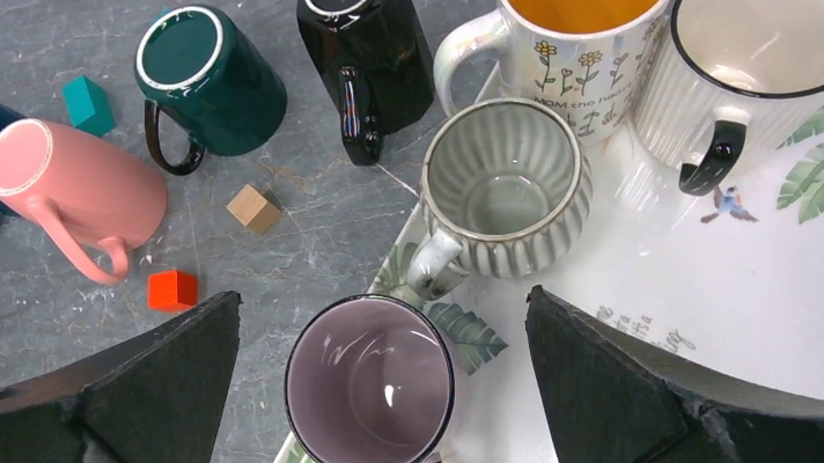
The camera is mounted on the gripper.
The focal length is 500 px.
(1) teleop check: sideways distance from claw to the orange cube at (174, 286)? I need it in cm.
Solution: left: 15.6cm
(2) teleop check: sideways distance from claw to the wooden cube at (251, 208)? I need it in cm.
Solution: left: 9.9cm
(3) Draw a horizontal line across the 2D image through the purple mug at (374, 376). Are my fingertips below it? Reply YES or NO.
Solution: NO
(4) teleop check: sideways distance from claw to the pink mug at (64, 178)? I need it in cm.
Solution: left: 21.8cm
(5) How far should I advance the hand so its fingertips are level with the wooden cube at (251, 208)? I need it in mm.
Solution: about 173mm
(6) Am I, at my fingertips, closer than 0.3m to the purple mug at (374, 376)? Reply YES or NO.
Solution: YES
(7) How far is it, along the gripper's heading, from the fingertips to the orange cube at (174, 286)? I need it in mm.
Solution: about 127mm
